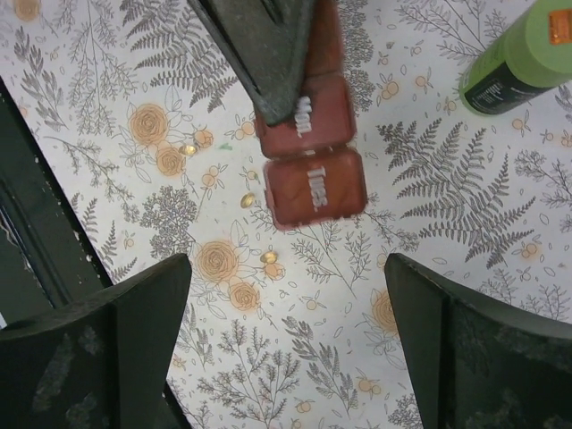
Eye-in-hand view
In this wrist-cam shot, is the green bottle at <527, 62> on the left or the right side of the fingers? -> right
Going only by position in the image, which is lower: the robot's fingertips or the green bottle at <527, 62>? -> the robot's fingertips
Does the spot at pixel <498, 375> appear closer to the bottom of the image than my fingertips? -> yes
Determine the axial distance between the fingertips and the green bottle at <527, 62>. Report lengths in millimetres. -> roughly 114 millimetres
